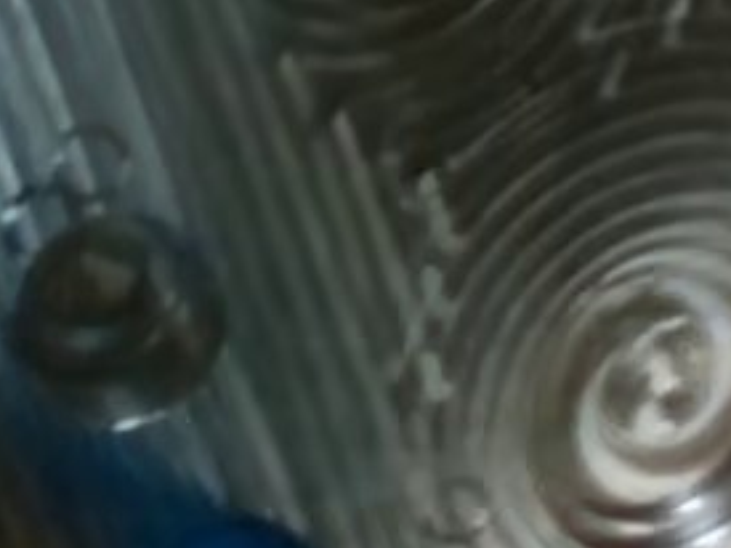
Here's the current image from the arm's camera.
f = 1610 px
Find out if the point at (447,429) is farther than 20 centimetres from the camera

No

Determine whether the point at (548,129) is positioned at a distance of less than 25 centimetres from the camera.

Yes

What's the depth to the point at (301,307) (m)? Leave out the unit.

0.141

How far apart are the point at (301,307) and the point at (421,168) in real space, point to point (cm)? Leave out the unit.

1.6

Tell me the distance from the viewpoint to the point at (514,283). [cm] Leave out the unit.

14.7

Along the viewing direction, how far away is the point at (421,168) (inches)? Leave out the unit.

5.6

